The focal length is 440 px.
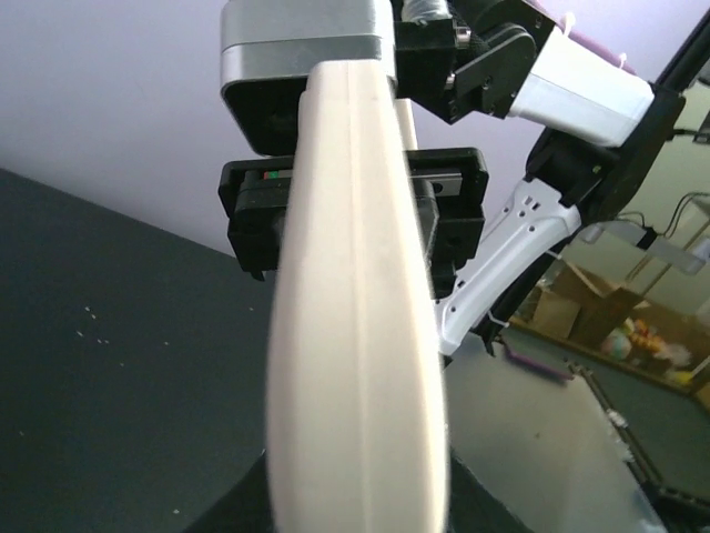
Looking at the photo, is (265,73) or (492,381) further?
(492,381)

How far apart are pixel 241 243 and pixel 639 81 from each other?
13.92 inches

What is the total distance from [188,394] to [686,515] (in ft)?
2.330

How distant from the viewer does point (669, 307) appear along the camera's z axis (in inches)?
108.53

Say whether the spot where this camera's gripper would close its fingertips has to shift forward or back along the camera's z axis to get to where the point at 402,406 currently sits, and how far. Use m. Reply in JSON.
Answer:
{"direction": "back", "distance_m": 0.043}

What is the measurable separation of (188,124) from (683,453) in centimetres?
278.8

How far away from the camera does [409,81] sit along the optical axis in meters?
0.114

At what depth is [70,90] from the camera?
637mm

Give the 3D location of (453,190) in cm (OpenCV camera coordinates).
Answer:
(3.7, -3.0, 16.7)

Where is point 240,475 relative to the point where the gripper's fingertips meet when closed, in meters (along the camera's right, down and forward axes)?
(-0.109, 0.160, 0.310)

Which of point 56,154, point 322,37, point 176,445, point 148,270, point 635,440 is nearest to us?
point 322,37

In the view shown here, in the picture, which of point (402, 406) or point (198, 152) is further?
point (198, 152)

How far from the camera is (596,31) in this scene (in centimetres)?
58.5

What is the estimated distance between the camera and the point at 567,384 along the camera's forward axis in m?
0.821

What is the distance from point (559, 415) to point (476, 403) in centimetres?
18.0

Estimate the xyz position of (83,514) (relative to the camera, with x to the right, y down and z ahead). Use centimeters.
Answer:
(-20.6, 18.6, 32.6)

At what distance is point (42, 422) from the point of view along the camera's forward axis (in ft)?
1.204

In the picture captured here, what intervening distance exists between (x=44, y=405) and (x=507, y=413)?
23.12 inches

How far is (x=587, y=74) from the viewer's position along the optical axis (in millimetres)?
299

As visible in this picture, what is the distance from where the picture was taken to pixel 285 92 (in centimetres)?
10.5

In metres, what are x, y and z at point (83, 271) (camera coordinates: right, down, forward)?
(-0.334, 0.003, 0.530)

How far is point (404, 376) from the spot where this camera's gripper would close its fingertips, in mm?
47

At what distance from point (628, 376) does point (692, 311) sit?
1.932 feet

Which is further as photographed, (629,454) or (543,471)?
(629,454)

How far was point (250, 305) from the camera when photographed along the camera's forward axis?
61.7cm

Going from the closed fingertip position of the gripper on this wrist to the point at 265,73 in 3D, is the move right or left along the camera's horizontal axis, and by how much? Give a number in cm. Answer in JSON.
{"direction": "left", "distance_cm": 2.1}

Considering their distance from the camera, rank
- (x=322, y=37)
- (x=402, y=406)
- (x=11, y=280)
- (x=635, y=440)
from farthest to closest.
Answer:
(x=635, y=440), (x=11, y=280), (x=322, y=37), (x=402, y=406)
